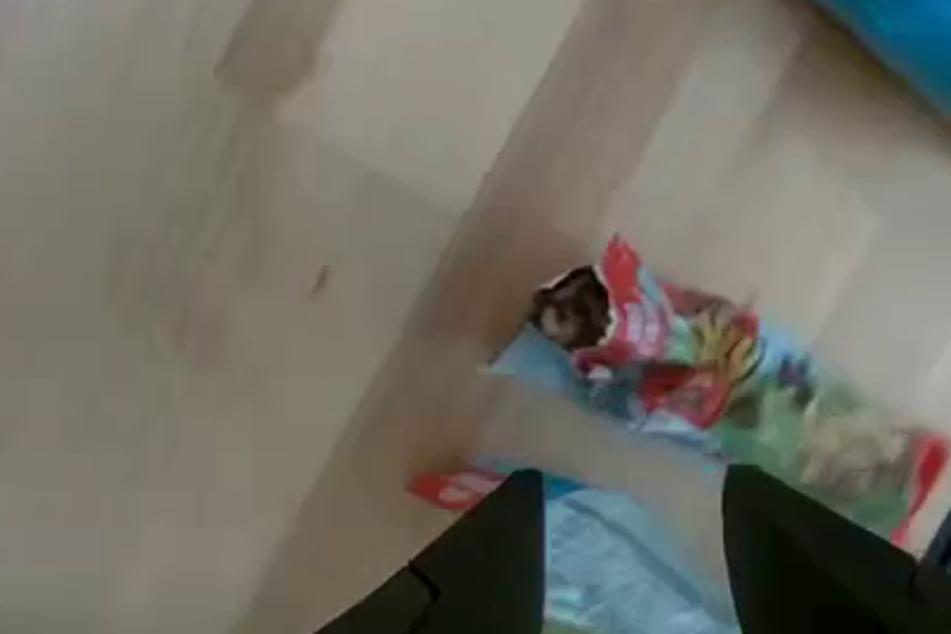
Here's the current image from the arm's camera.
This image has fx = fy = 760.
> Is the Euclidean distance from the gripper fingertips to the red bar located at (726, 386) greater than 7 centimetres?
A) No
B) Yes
A)
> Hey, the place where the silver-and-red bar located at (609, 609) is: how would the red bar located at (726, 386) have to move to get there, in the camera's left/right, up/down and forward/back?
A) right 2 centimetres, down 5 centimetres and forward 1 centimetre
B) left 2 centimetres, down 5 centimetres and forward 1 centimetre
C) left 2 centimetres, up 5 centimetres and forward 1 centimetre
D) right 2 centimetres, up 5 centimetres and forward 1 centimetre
B)
